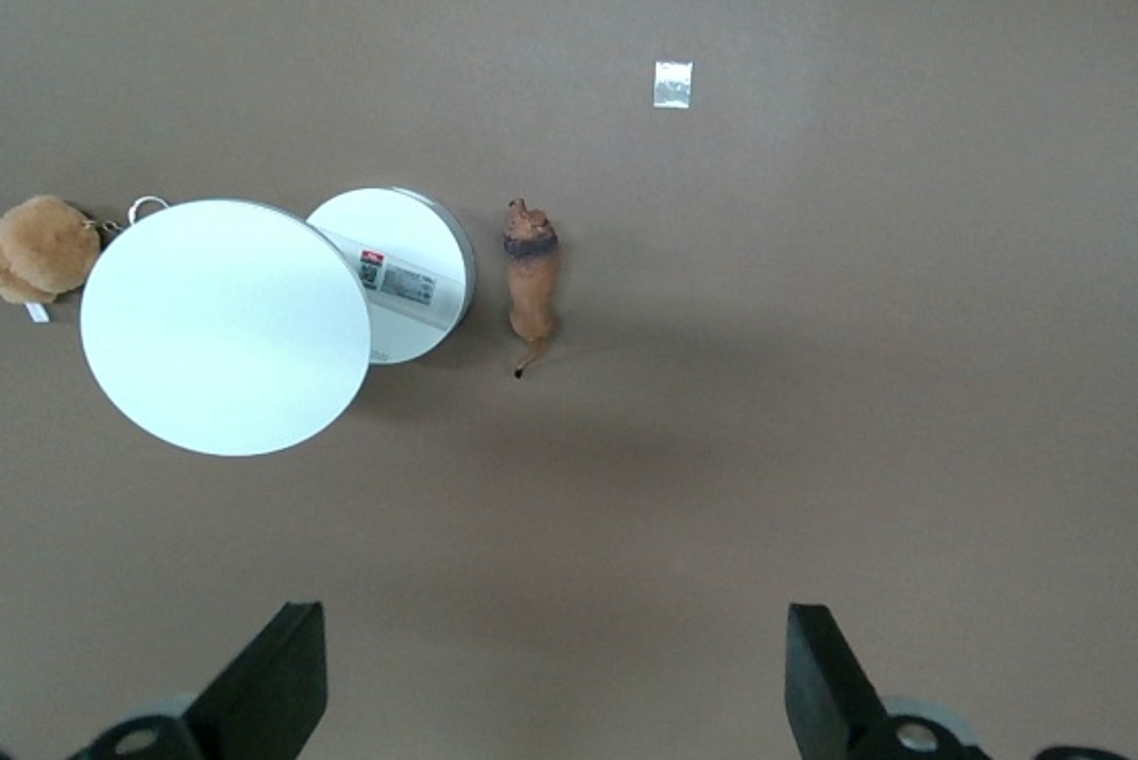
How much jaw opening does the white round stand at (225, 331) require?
Maybe 11.7 centimeters.
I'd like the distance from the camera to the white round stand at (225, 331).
About 33.8 centimeters.
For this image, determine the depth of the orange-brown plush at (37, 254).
I'd estimate 50.8 centimeters.
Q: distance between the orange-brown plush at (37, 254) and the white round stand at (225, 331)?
Somewhere around 27.2 centimeters.
